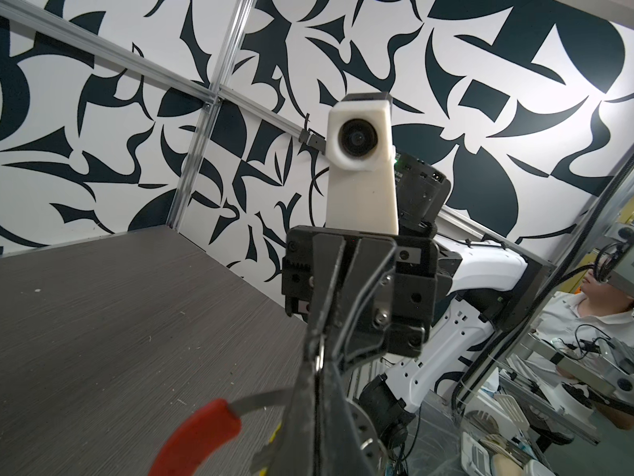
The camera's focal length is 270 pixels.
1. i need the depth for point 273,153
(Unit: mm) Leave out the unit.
802
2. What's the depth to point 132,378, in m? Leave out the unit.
0.440
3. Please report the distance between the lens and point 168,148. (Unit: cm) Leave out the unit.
77.5
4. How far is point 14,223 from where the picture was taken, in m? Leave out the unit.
0.528
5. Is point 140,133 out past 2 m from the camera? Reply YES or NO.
NO.
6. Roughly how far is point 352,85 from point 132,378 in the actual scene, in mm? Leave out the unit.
768
